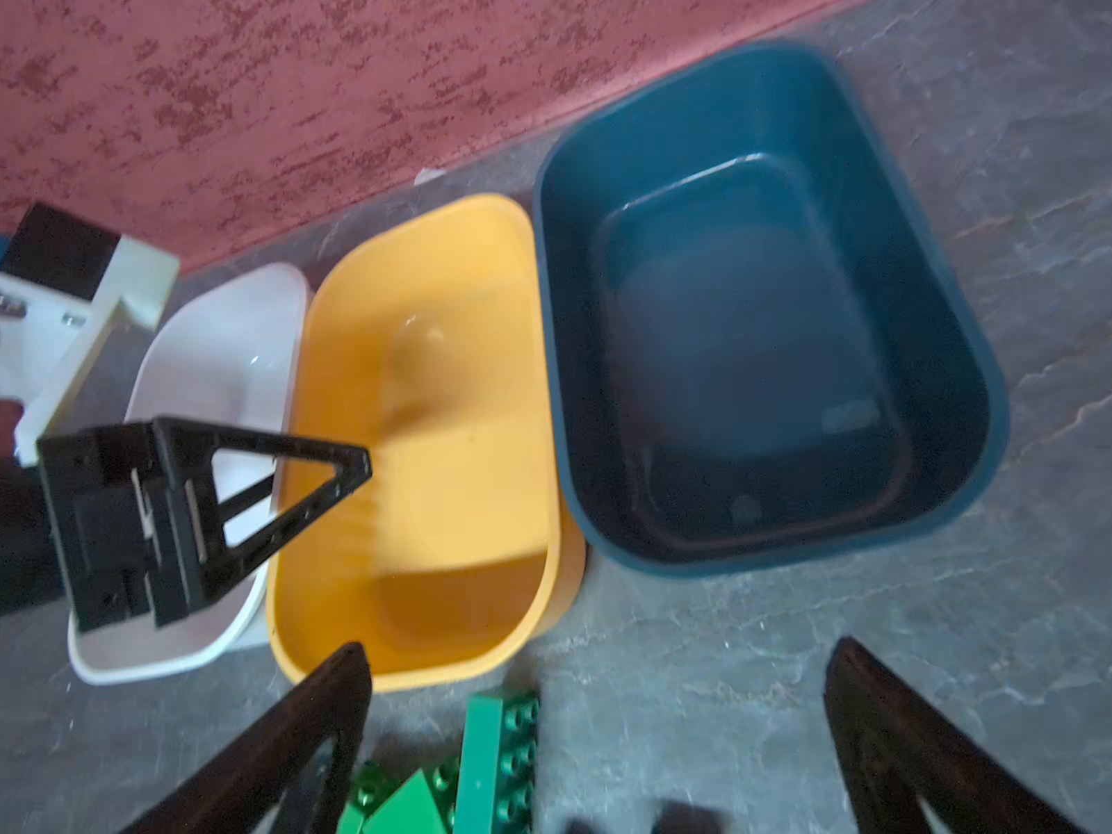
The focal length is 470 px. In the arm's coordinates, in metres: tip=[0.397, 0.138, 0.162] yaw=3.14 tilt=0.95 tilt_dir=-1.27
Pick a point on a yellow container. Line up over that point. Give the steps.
Yellow container: pixel (439, 568)
Spot straight below the gripper: (708, 645)
Error right in the picture ≈ -0.152 m
Error up in the picture ≈ 0.038 m
Picture right, in the arm's axes = (cos(yaw), sin(yaw)) = (cos(3.14), sin(3.14)) = (-1.000, 0.002)
Picture up, in the arm's axes = (-sin(yaw), cos(yaw)) = (-0.002, -1.000)
Move = error right × picture right + error up × picture up = -0.152 × (-1.000, 0.002) + 0.038 × (-0.002, -1.000) = (0.152, -0.038) m
Target = tip + move = (0.397, 0.138) + (0.152, -0.038) = (0.549, 0.100) m
Distance to move = √(0.152² + (-0.038)²) = 0.157 m
Already lined up (within 0.02 m)? 0.157 ≥ 0.02, so no
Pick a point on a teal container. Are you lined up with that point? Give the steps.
Teal container: pixel (777, 377)
Spot straight below the gripper: (708, 645)
Error right in the picture ≈ 0.050 m
Error up in the picture ≈ 0.119 m
Picture right, in the arm's axes = (cos(yaw), sin(yaw)) = (cos(3.14), sin(3.14)) = (-1.000, 0.002)
Picture up, in the arm's axes = (-sin(yaw), cos(yaw)) = (-0.002, -1.000)
Move = error right × picture right + error up × picture up = 0.050 × (-1.000, 0.002) + 0.119 × (-0.002, -1.000) = (-0.050, -0.119) m
Target = tip + move = (0.397, 0.138) + (-0.050, -0.119) = (0.347, 0.019) m
Distance to move = √((-0.050)² + (-0.119)²) = 0.129 m
Lined up (within 0.02 m)? 0.129 ≥ 0.02, so no
